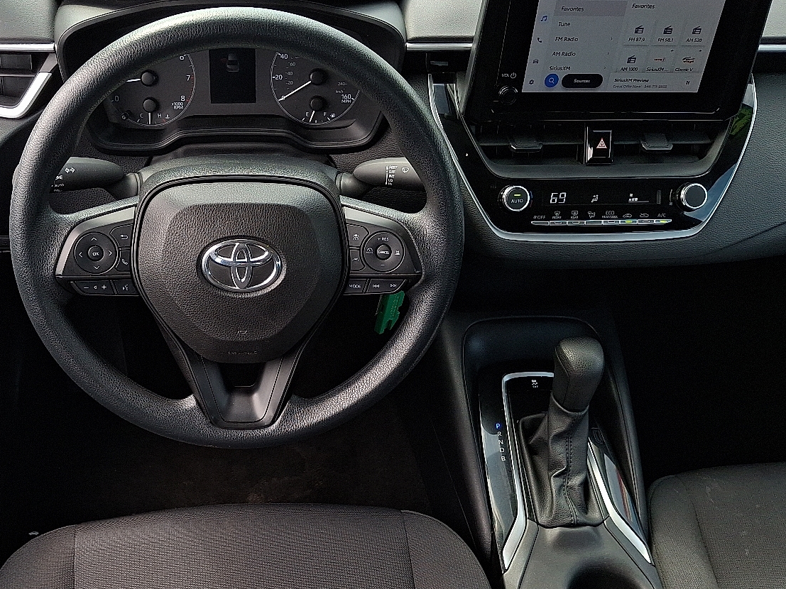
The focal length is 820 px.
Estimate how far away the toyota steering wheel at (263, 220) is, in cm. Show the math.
Endpoints: (9, 226), (463, 226)
Physical size ≈ 38.6 cm
Size in the image = 463 − 9 = 454 px
Depth = focal length × physical size / size in the image = 820 × 38.6 / 454 = 69.7 cm
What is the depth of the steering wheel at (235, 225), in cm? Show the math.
Endpoints: (10, 225), (463, 225)
Physical size ≈ 38.5 cm
Size in the image = 463 − 10 = 453 px
Depth = focal length × physical size / size in the image = 820 × 38.5 / 453 = 69.7 cm
